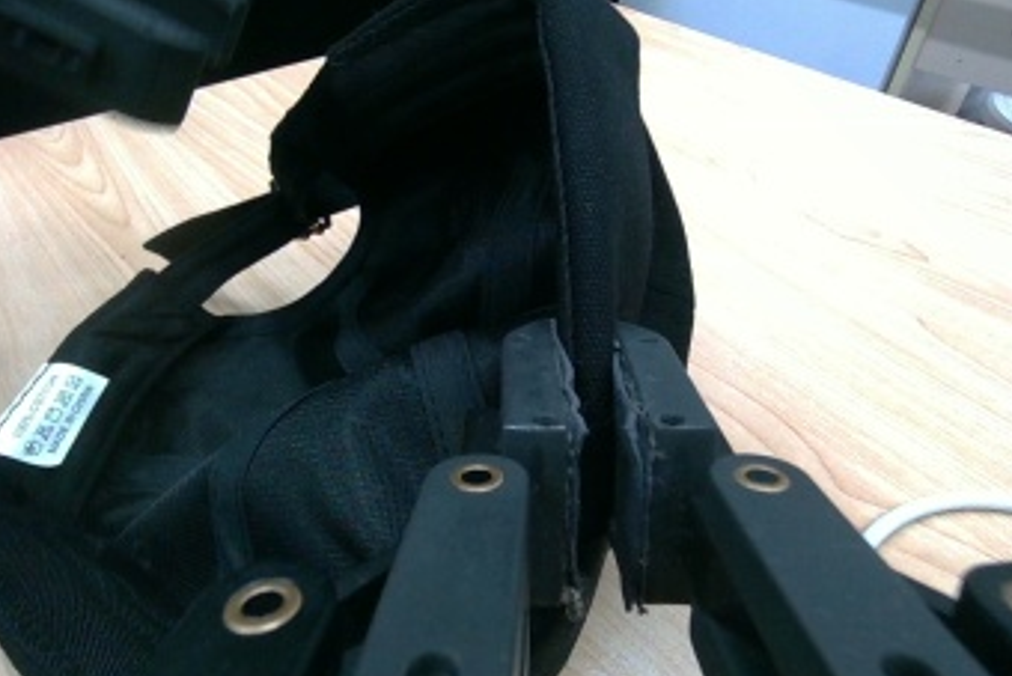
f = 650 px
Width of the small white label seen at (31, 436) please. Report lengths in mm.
21 mm

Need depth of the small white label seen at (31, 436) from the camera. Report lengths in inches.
7.2 in

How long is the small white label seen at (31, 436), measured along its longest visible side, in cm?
3.1 cm

